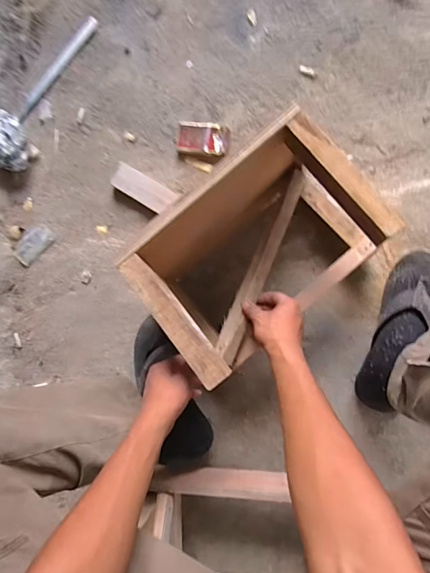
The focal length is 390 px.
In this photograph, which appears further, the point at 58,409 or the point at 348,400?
the point at 348,400

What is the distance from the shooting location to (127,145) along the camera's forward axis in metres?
0.777

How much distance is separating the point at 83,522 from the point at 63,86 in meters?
0.801

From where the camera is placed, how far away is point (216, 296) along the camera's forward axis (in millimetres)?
741

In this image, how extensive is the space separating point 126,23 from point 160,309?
0.647m

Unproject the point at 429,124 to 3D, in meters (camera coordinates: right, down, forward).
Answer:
(0.384, -0.290, 0.689)

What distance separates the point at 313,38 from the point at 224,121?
0.747 feet

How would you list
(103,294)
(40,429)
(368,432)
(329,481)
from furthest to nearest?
(103,294) > (368,432) > (40,429) > (329,481)

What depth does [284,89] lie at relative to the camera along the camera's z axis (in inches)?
28.69

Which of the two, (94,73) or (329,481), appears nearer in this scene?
(329,481)

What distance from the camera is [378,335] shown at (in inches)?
24.59

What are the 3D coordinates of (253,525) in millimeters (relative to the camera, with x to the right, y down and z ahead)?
(70, 434, 700)

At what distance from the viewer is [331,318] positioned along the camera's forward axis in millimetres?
689

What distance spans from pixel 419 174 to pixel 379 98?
16.4cm

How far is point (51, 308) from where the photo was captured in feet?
2.585

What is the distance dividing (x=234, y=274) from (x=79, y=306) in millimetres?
318

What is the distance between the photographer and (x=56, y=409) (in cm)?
50.8

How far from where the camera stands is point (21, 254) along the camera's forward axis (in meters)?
0.788

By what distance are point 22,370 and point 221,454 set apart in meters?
0.428

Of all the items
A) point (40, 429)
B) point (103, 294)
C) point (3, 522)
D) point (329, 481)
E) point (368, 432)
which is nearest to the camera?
point (329, 481)

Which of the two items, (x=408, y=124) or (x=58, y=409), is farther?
(x=408, y=124)

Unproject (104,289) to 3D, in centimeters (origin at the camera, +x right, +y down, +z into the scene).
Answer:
(-21.9, 0.6, 76.7)

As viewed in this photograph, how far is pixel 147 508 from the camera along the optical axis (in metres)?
0.591
